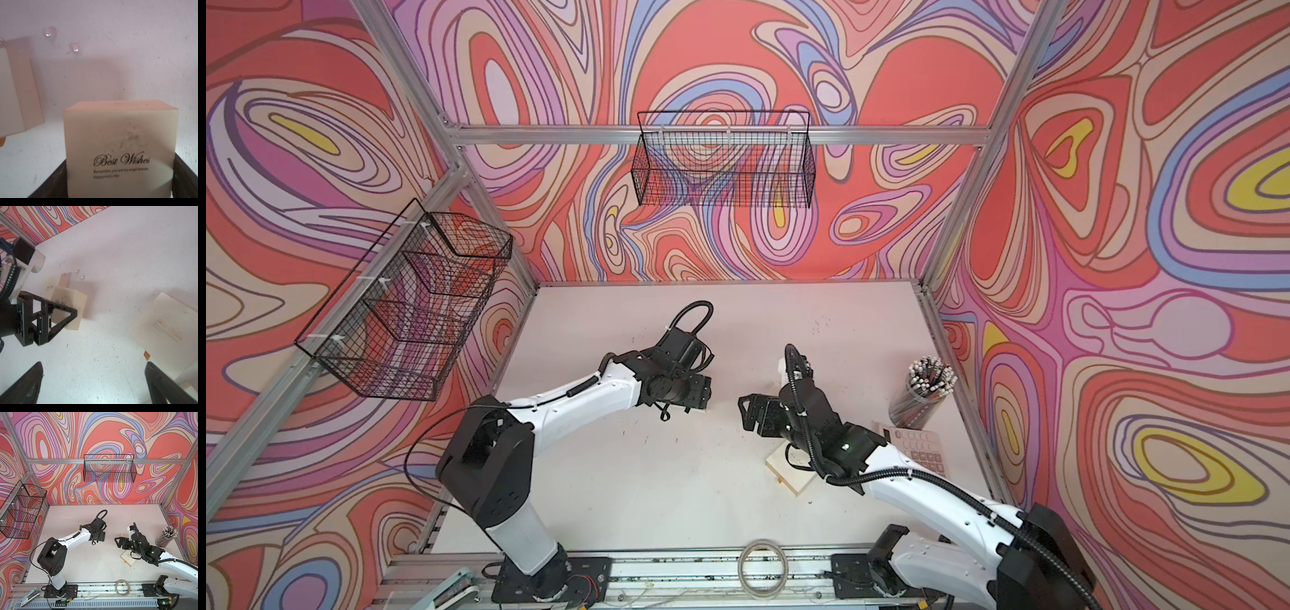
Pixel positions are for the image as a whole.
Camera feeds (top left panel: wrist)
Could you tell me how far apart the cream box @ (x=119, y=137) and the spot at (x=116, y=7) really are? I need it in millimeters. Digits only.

177

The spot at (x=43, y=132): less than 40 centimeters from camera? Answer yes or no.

yes

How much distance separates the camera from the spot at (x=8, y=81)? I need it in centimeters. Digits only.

14.7

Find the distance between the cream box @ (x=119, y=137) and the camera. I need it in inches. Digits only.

3.0

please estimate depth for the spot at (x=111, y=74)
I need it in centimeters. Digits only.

16.4

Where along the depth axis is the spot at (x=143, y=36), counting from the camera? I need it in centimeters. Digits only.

15.7

